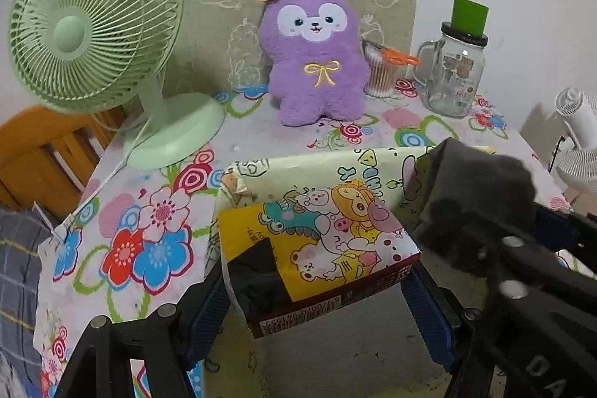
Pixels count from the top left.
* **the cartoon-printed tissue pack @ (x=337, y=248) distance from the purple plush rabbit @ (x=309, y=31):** 28.6cm
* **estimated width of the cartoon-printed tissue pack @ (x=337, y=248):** 4.9cm
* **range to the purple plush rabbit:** 27.9cm
